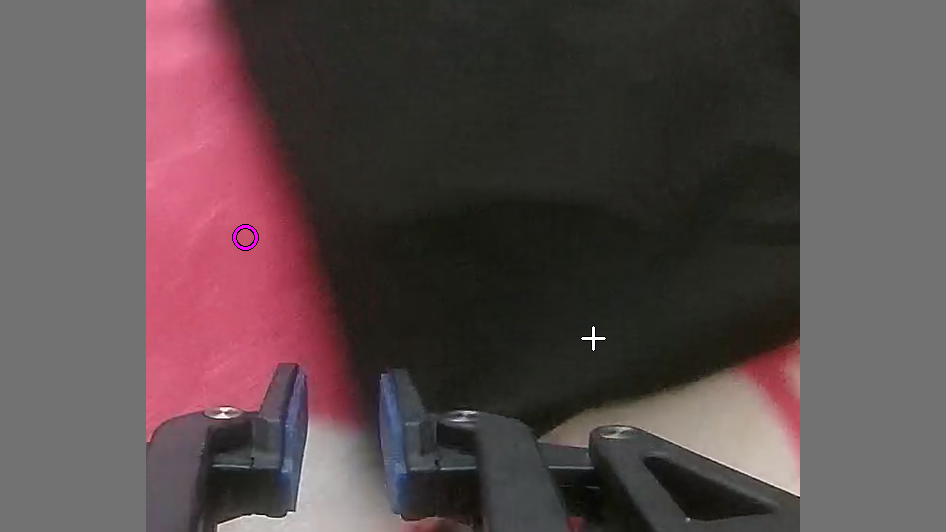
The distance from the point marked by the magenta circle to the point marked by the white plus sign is 12.5cm.
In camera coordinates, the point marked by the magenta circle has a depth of 22.7cm.
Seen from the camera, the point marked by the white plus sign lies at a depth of 24.2cm.
